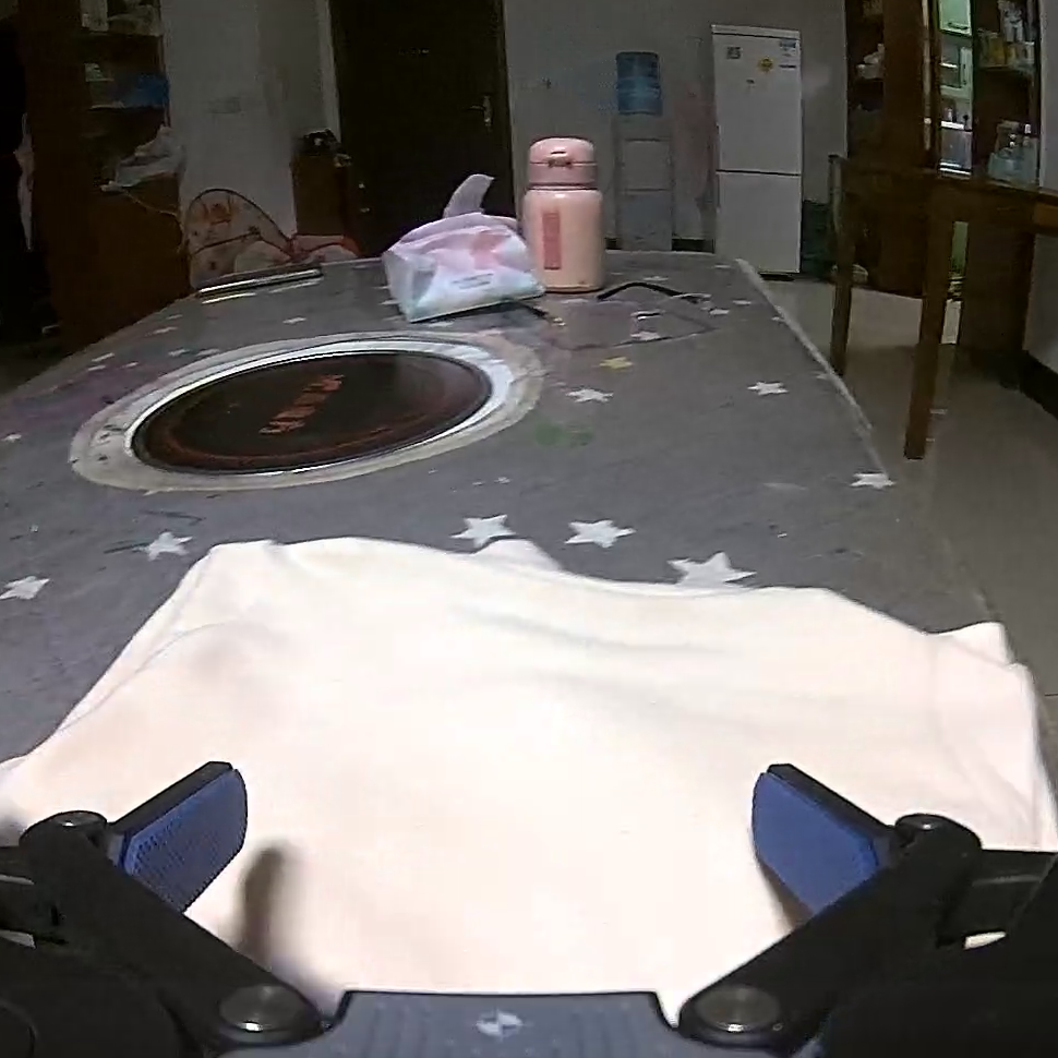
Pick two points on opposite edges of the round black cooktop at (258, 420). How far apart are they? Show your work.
Physical span ≈ 23.0 cm
Edges: (134, 442), (489, 380)
Span in pixels = √((489 − 134)² + (442 − 380)²) = 360 px
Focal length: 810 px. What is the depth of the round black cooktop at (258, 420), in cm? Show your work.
Distance from the camera = focal length × physical span ÷ span in pixels = 810 × 23.0 ÷ 360 = 51.8 cm
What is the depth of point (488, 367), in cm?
54.1
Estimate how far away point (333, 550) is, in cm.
26.8
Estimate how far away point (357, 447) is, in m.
0.436
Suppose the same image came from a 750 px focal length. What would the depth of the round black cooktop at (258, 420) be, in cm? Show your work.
Distance from the camera = focal length × physical span ÷ span in pixels = 750 × 23.0 ÷ 360 = 47.9 cm
